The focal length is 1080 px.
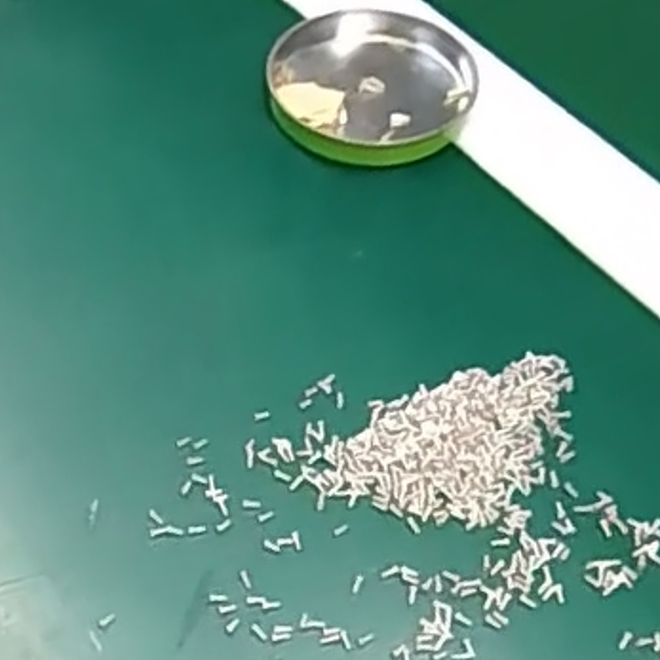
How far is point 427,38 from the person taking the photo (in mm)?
387

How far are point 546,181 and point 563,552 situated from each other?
132 mm

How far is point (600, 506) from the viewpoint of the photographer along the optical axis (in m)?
0.275

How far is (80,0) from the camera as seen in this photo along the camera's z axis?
1.314 feet

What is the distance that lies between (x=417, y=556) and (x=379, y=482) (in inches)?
0.89

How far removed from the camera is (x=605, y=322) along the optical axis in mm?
319

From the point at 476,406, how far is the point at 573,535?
0.141 ft

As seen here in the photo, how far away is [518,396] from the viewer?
29.4cm

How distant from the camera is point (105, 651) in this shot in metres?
0.241

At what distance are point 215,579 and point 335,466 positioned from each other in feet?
0.146

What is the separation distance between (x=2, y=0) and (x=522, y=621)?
0.289 metres

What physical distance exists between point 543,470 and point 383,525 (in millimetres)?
45

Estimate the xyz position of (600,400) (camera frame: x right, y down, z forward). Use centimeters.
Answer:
(7.2, 2.0, 29.9)

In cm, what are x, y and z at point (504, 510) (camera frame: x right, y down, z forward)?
(4.4, 4.6, 27.2)

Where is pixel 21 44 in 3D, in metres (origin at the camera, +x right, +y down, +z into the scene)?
(-0.108, -0.098, 0.383)

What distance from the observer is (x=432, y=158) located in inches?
14.07

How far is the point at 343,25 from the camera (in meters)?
0.384

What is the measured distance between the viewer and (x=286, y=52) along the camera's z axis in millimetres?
377
